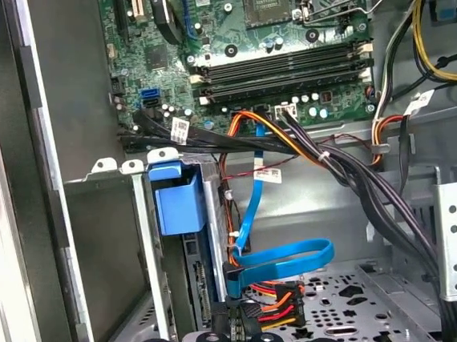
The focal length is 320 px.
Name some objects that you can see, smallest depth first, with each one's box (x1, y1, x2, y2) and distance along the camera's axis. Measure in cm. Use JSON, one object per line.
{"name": "blue plastic latch", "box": [148, 161, 182, 182], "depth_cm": 16.8}
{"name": "blue plastic latch", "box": [155, 172, 207, 235], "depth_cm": 17.6}
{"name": "black power cable bundle", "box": [119, 110, 294, 154], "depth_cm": 26.4}
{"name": "black RAM slot", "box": [210, 56, 359, 86], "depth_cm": 29.2}

